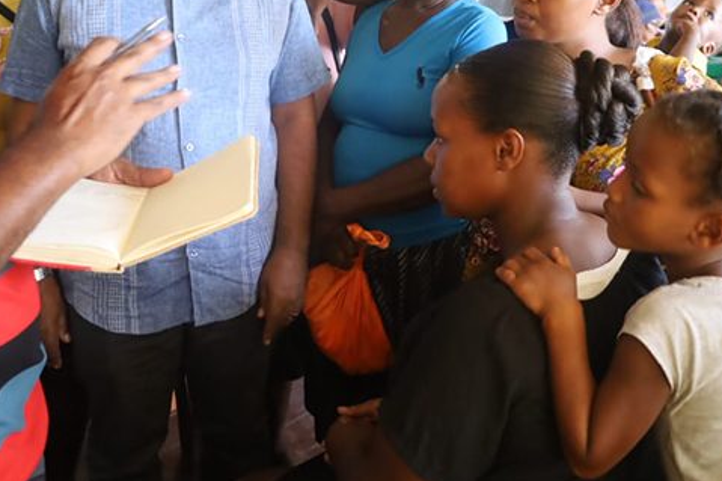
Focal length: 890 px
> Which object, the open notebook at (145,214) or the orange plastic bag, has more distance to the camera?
Farther: the orange plastic bag
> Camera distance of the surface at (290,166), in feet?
The depth is 4.7 ft.
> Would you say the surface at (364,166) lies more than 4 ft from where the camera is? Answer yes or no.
yes
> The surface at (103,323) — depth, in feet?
It's roughly 4.3 ft from the lens.
